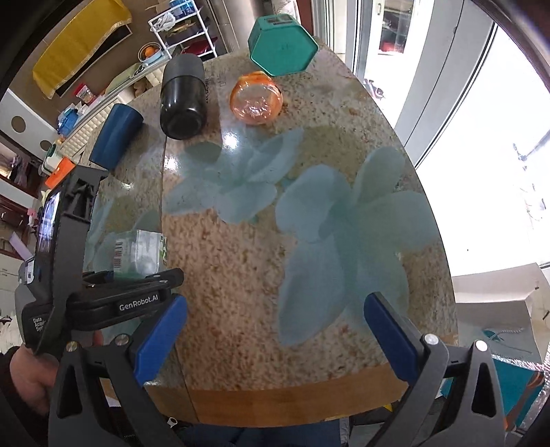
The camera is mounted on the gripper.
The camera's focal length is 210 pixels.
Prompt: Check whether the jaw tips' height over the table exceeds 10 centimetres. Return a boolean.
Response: false

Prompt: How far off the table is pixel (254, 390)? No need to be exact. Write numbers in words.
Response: zero centimetres

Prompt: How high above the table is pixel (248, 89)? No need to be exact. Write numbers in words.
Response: six centimetres

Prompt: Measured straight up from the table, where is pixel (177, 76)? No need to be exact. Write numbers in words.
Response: seven centimetres

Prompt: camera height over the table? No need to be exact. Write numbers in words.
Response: twenty-one centimetres

